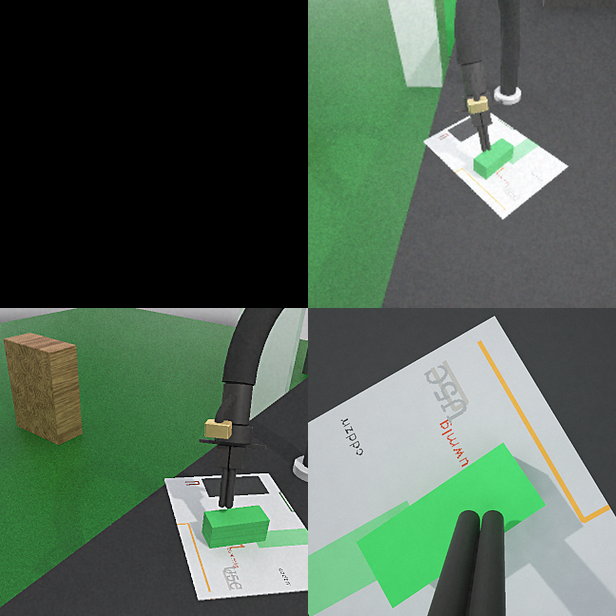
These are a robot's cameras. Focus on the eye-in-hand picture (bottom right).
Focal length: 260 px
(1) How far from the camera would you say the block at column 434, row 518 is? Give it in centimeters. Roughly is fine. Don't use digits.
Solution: sixteen centimetres
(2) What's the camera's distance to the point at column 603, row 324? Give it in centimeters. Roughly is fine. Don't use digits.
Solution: nineteen centimetres
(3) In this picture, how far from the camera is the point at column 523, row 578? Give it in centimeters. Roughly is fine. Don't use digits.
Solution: nineteen centimetres
